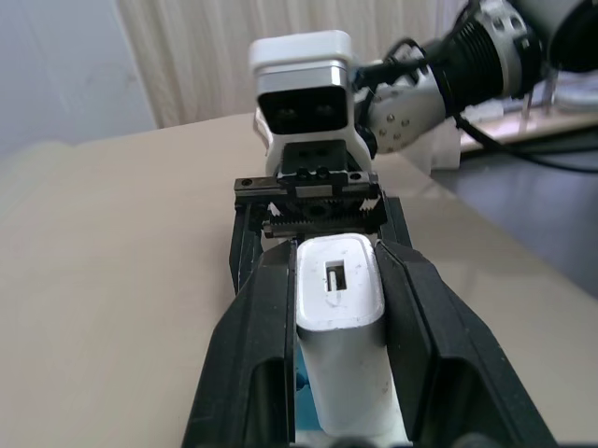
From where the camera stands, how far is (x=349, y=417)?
10.2 cm

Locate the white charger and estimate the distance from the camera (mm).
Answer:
(338, 308), 88 mm

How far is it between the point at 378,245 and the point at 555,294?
0.510 feet

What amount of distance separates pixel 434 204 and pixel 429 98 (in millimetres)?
84

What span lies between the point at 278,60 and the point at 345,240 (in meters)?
0.093

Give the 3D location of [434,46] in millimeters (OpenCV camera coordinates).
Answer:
(93, -124, 252)

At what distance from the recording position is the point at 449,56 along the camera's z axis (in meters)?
0.247

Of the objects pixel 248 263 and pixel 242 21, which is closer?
pixel 248 263

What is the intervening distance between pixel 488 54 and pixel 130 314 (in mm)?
286

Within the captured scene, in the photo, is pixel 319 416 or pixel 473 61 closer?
pixel 319 416

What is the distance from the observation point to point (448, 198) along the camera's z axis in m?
0.304

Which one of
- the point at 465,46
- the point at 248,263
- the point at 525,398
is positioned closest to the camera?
the point at 525,398

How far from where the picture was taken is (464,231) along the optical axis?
10.19 inches

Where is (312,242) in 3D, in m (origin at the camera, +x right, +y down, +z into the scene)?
(0.004, 0.005, 0.114)

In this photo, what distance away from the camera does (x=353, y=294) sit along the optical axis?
0.092 meters

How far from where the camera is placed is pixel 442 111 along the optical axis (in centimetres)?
26.8

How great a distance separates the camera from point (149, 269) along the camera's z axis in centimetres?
27.0

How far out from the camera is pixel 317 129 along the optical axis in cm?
19.3
